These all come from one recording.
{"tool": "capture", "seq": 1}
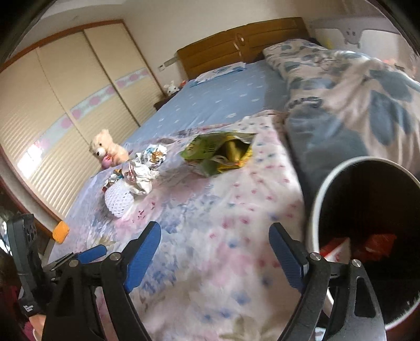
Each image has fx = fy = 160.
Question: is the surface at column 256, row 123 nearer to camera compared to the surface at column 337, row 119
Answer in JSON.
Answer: {"estimate": false}

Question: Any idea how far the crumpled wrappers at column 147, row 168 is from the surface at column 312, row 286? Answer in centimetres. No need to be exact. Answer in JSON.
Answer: {"estimate_cm": 32}

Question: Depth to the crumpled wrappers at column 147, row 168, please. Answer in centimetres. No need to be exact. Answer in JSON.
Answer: {"estimate_cm": 31}

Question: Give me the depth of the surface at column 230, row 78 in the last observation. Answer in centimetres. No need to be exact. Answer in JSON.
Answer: {"estimate_cm": 124}

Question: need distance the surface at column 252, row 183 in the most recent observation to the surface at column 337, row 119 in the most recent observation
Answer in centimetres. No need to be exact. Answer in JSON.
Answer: {"estimate_cm": 20}

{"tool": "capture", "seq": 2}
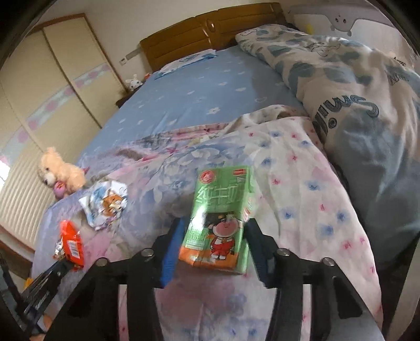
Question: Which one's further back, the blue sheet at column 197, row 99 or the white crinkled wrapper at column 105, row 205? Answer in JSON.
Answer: {"estimate": "blue sheet"}

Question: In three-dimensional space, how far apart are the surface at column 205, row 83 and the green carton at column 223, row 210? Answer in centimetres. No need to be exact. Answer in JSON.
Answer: {"estimate_cm": 74}

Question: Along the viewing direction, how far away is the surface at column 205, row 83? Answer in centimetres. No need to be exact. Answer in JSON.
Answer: {"estimate_cm": 67}

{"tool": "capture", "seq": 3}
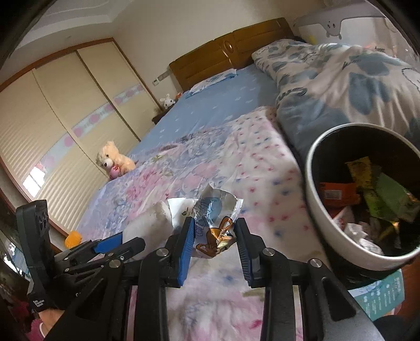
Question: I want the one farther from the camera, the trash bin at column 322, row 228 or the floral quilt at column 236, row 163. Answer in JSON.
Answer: {"estimate": "floral quilt"}

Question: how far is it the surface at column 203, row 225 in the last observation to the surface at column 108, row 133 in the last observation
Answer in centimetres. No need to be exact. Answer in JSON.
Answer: {"estimate_cm": 201}

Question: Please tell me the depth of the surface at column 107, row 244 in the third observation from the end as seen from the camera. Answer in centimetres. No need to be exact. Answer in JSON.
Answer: {"estimate_cm": 25}

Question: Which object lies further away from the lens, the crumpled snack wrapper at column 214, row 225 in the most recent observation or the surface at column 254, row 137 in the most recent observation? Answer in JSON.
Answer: {"estimate": "surface at column 254, row 137 in the most recent observation"}

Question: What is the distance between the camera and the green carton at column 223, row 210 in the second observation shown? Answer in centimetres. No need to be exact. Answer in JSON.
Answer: {"estimate_cm": 12}

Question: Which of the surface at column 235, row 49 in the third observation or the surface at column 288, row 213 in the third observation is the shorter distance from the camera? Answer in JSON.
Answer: {"estimate": "surface at column 288, row 213 in the third observation"}

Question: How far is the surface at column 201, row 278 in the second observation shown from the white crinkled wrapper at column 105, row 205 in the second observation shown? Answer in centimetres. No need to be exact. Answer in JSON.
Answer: {"estimate_cm": 15}

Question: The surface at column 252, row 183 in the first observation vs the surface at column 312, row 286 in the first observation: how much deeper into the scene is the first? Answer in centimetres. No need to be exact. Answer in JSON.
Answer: {"estimate_cm": 17}

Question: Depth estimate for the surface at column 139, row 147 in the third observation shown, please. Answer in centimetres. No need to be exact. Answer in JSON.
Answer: {"estimate_cm": 109}

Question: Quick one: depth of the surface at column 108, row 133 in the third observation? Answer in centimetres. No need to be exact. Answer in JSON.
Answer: {"estimate_cm": 158}

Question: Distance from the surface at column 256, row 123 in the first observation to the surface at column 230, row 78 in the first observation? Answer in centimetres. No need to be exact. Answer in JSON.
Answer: {"estimate_cm": 120}

